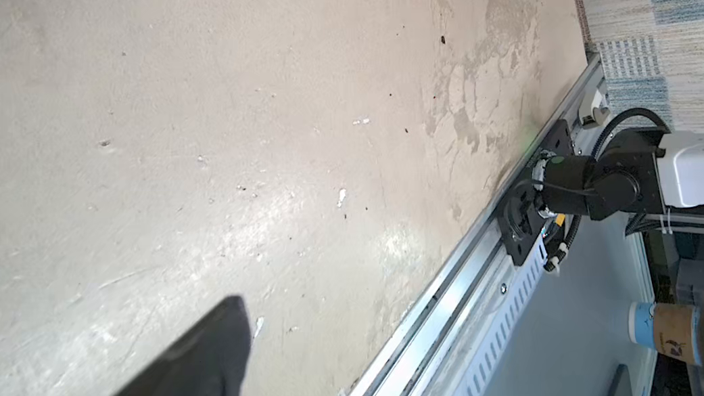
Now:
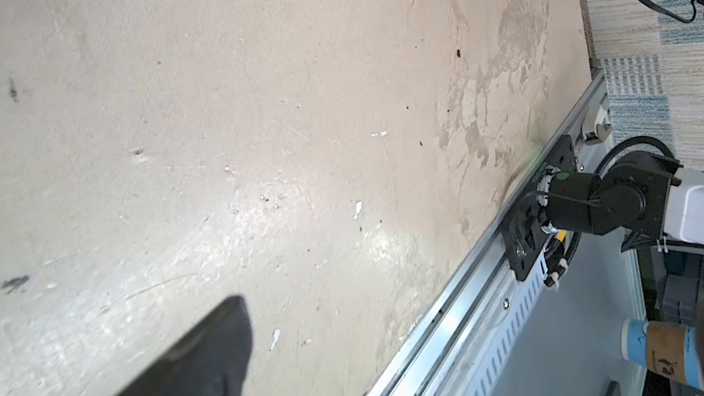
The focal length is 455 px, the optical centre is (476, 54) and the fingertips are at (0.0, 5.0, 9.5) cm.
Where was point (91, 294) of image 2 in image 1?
[62, 284]
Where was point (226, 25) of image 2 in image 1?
[194, 15]
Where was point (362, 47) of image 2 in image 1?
[340, 35]
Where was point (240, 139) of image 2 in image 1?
[213, 129]
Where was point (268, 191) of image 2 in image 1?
[245, 180]
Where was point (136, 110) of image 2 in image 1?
[102, 101]
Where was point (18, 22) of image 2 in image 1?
out of view
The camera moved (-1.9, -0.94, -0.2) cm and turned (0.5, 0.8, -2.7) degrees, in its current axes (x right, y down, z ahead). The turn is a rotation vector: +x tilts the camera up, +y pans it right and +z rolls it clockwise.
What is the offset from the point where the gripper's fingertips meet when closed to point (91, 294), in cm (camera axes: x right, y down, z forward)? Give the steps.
Same point in image 1: (62, 284)
Lens distortion: small
Corrected for the turn = (62, 284) rotated by (-0.5, -0.8, 2.7) degrees = (38, 272)
Disparity in x = 38 - 91 = -53 px
Pixels from centre = 38 - 476 = -438 px
Depth = (focal length * move right - pixels from centre * move ahead) / disparity = (455 * (-1.9) - (-438) * (-0.2)) / (-53) = (-864.5 - 87.6) / (-53) = -952.1 / (-53) = 18.0 cm
Right of the camera: about -15.3 cm
Down from the camera: about 8.9 cm
From the fingertips = (right, down, depth) - fingertips = (-15.3, 8.9, 18.0) - (0.0, 5.0, 9.5) = (-15.3, 3.9, 8.5) cm
Between the fingers? no
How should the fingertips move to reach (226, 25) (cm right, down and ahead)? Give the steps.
Same point in image 1: (194, 15)
Lens distortion: small
Corrected for the turn = (194, 15) rotated by (-0.5, -0.8, 2.7) degrees = (187, 5)
Disparity in x = 187 - 226 = -39 px
Pixels from centre = 187 - 476 = -289 px
Depth = (focal length * move right - pixels from centre * move ahead) / disparity = (455 * (-1.9) - (-289) * (-0.2)) / (-39) = (-864.5 - 57.8) / (-39) = -922.3 / (-39) = 23.6 cm
Right of the camera = (x - centre x) * depth / focal length = (226 - 476) * 23.6 / 455 = -13.0 cm
Down from the camera = (y - centre y) * depth / focal length = (25 - 54) * 23.6 / 455 = -1.5 cm
From the fingertips = (right, down, depth) - fingertips = (-13.0, -1.5, 23.6) - (0.0, 5.0, 9.5) = (-13.0, -6.5, 14.1) cm
Between the fingers? no
